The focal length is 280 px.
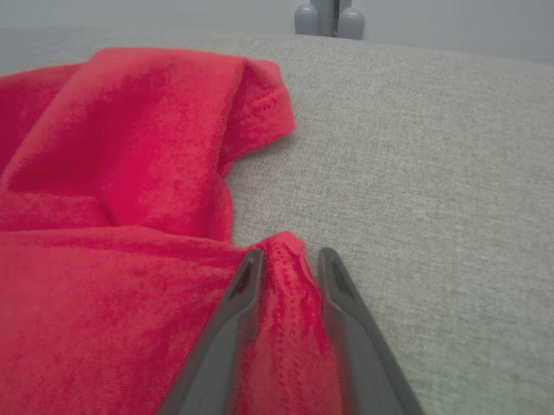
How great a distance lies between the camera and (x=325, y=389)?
7.1 cm

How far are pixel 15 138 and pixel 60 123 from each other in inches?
1.40

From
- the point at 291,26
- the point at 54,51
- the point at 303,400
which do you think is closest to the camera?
the point at 303,400

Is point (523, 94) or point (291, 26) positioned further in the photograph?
point (291, 26)

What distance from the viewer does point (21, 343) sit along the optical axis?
73 millimetres

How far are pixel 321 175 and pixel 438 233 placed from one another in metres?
0.050

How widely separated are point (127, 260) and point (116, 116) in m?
0.049

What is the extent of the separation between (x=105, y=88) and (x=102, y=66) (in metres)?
0.013

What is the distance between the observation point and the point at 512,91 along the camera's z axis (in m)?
0.145

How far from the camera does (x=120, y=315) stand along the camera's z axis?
76 mm

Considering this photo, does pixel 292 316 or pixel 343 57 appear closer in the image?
pixel 292 316

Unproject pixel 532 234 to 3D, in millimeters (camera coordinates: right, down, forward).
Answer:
(92, 10, 97)

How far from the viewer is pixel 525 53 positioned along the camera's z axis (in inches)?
15.28

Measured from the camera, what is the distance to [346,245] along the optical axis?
0.100 metres

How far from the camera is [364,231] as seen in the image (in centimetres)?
10.3

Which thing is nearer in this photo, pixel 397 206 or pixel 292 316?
pixel 292 316

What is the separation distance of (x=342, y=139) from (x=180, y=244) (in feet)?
0.276

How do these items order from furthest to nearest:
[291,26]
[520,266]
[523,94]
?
[291,26] → [523,94] → [520,266]

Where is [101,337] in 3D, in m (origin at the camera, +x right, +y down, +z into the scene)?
(-0.046, 0.034, 0.073)

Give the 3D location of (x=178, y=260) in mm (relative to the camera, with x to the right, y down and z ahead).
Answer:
(-30, 16, 88)

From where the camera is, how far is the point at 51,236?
0.085m

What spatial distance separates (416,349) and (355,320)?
31 millimetres

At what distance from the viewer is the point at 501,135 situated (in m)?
0.127
